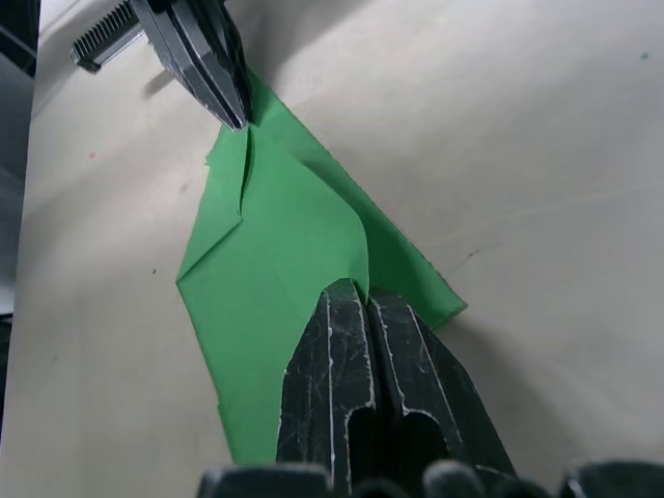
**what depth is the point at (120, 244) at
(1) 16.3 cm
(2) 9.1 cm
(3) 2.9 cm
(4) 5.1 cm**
1

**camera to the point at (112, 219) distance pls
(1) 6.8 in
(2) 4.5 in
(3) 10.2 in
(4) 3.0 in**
1

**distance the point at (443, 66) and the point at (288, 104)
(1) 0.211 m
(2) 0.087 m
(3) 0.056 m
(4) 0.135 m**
3

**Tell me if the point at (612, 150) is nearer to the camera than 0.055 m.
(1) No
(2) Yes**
1

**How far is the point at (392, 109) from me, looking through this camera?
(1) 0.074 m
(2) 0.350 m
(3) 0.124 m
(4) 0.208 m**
3

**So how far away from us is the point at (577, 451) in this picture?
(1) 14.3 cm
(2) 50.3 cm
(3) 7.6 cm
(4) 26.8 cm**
3

